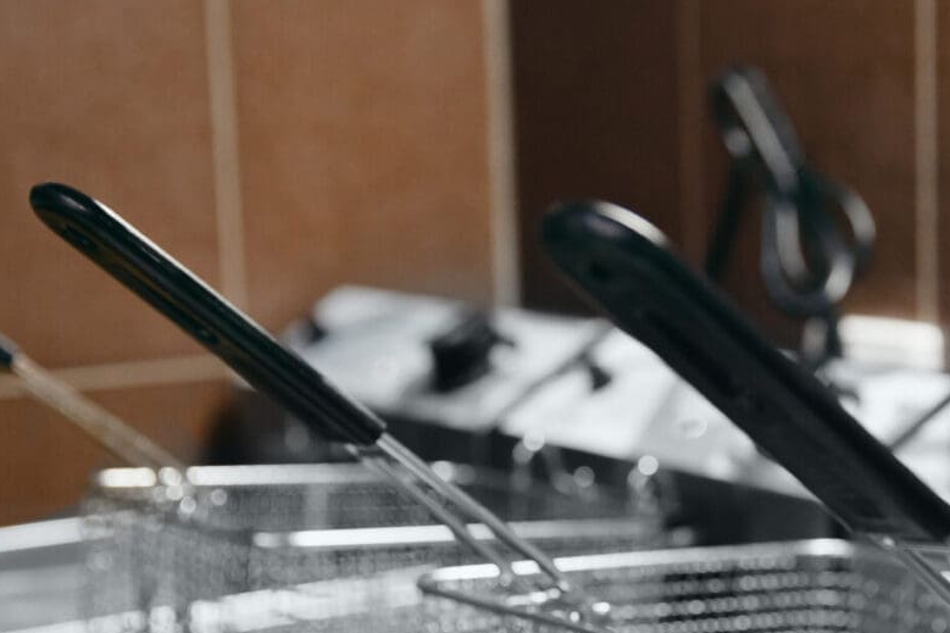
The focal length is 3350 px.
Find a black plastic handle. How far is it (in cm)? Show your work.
Pixel: (743, 372)
Opposite edges: (553, 210), (944, 538)
Size in the image = √((944 - 553)² + (538 - 210)²) = 510 px
Actual size ≈ 11.4 cm
Distance from the camera = focal length × actual size / size in the image = 3350 × 11.4 / 510 = 74.9 cm
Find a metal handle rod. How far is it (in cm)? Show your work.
Pixel: (281, 375)
Opposite edges: (35, 189), (577, 604)
Size in the image = √((577 - 35)² + (604 - 189)²) = 683 px
Actual size ≈ 18.3 cm
Distance from the camera = focal length × actual size / size in the image = 3350 × 18.3 / 683 = 89.8 cm
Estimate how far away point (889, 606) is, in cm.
114.9
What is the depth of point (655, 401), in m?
1.320
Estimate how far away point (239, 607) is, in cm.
115.7
